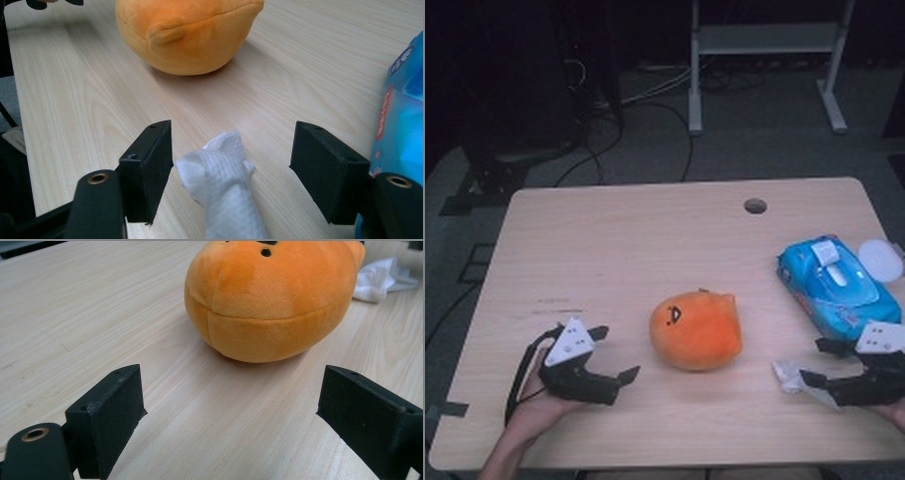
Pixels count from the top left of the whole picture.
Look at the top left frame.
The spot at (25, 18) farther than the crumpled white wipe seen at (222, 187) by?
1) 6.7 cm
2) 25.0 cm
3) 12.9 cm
2
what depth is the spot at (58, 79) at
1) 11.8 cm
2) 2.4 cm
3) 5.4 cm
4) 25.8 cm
4
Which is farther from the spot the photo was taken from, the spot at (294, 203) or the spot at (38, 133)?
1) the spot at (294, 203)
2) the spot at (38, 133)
2
